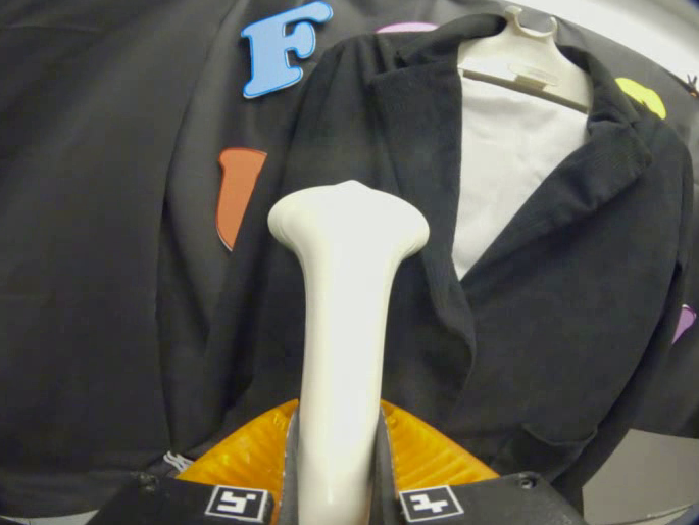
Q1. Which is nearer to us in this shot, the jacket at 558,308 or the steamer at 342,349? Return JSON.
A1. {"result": "steamer"}

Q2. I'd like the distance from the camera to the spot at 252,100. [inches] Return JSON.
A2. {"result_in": 28.9}

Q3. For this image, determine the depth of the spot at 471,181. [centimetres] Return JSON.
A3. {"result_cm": 23.7}

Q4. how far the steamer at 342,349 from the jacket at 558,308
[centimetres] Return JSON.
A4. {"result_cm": 19.2}

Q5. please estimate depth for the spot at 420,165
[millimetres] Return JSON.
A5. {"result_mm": 223}

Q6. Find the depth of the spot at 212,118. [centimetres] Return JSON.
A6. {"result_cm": 73.3}

